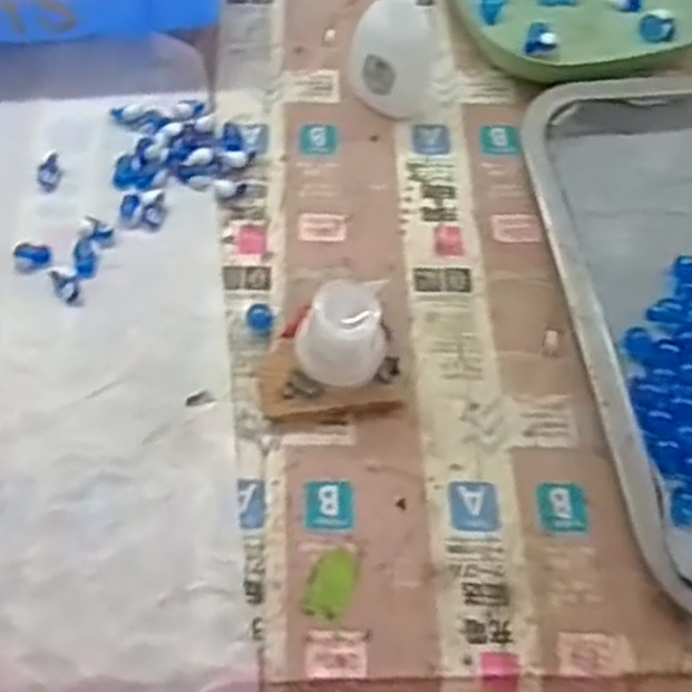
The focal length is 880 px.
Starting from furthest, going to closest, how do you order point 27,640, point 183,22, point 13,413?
point 183,22 > point 13,413 > point 27,640

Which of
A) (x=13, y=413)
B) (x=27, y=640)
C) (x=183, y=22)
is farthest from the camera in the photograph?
(x=183, y=22)

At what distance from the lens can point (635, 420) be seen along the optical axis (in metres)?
0.389

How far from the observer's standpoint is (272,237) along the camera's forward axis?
430 mm

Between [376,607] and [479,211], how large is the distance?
0.196m

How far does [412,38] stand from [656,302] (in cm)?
17.1

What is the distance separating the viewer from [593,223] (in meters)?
0.442

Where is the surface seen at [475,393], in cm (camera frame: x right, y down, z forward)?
(5.6, 1.9, 40.6)

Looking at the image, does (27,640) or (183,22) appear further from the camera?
(183,22)

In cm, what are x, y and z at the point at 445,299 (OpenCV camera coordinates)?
(4.6, -2.4, 42.5)

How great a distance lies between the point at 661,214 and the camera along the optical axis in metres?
0.450

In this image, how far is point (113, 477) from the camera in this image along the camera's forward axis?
1.226 feet

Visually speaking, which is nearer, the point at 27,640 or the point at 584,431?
the point at 27,640

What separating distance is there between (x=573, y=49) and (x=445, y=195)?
125mm

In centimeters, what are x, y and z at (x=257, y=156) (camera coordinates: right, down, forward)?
(-4.6, -10.0, 44.7)

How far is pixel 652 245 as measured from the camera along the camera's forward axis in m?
0.440

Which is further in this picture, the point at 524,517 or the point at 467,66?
the point at 467,66

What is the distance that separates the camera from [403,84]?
44.3 centimetres

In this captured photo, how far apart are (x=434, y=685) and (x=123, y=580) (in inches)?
4.92

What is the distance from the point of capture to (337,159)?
45.3cm

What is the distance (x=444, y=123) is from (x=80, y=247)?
203 millimetres

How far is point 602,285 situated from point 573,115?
9.3cm

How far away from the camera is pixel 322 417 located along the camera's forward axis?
397 millimetres
